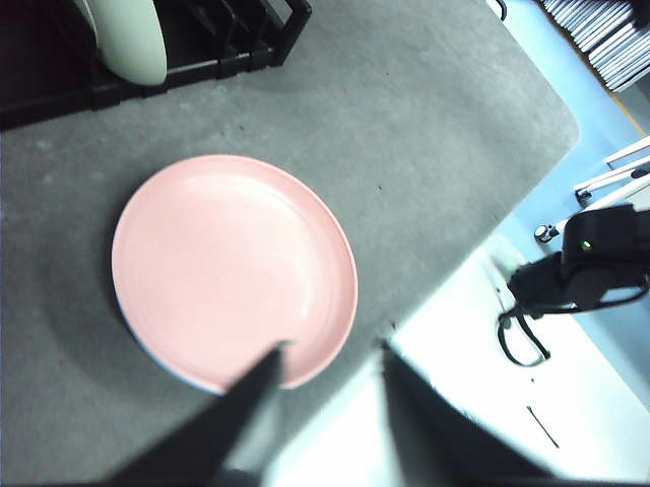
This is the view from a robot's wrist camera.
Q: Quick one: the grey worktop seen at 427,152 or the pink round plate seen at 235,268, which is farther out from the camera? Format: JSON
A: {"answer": "grey worktop"}
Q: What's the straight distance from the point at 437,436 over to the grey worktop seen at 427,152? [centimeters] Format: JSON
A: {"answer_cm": 55.1}
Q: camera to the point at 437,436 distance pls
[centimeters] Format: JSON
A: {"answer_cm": 7.6}
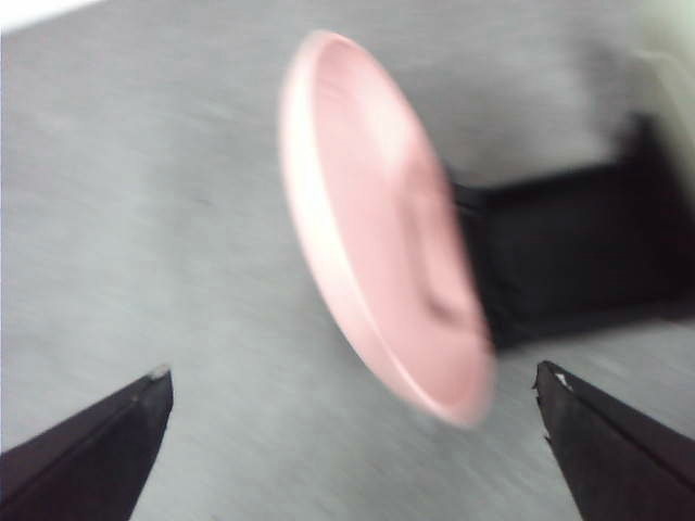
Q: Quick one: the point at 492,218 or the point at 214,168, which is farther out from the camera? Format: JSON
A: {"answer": "point at 214,168"}
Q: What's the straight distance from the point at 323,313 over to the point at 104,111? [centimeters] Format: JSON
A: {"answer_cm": 32.6}
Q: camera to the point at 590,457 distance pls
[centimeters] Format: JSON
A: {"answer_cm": 9.7}
